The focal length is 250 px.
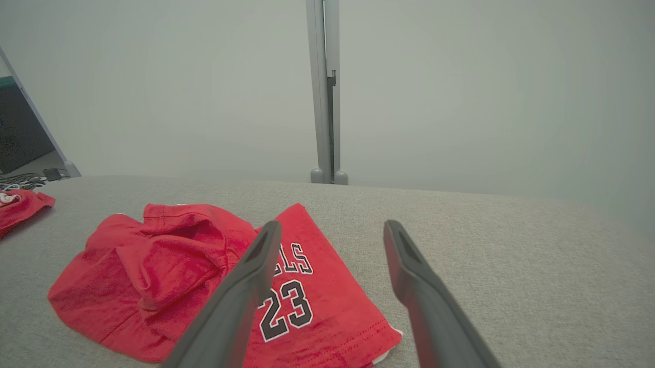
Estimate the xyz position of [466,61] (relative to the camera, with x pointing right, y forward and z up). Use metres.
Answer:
(0.296, 0.529, 0.304)

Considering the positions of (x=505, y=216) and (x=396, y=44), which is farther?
(x=396, y=44)

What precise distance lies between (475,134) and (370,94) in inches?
10.71

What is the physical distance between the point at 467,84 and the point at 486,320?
53.1 centimetres

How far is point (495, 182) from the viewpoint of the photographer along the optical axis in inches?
26.18

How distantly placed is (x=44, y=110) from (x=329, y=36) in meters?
1.007

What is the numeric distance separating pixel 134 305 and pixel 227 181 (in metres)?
0.283

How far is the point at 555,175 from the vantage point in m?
0.622

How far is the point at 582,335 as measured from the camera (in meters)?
0.196

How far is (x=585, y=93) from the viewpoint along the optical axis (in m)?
0.512

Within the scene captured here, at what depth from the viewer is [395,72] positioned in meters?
0.570

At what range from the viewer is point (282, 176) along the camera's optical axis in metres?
0.799

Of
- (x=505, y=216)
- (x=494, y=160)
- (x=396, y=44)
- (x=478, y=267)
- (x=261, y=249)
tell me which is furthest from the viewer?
(x=494, y=160)

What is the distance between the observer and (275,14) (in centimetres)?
55.9

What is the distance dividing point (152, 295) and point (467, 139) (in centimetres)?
68.3

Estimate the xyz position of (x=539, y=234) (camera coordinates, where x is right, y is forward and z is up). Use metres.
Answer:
(0.259, 0.302, -0.038)

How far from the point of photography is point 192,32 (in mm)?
611

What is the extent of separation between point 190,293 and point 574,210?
49.2cm

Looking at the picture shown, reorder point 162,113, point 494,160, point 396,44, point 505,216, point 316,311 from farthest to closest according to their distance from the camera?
point 162,113, point 494,160, point 396,44, point 505,216, point 316,311

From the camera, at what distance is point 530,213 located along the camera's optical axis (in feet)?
1.129

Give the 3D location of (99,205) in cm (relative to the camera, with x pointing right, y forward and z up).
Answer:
(-36.0, 39.1, -0.2)

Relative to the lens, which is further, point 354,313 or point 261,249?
point 354,313

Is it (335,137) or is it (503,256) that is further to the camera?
(335,137)
